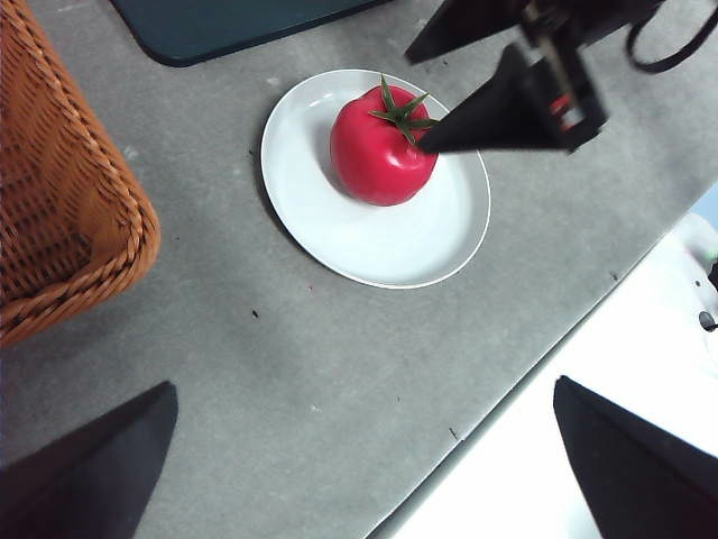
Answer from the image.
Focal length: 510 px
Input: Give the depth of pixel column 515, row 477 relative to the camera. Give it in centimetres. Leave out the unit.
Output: 36.0
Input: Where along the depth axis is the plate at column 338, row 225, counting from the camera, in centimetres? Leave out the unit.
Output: 37.8
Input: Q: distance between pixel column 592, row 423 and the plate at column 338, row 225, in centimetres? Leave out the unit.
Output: 29.1
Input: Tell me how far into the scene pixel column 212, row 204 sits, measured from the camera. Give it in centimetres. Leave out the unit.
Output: 35.2
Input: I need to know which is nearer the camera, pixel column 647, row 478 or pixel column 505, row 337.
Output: pixel column 647, row 478
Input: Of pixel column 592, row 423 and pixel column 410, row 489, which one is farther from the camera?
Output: pixel column 410, row 489
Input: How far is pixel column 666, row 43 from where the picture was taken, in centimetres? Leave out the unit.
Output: 62.7
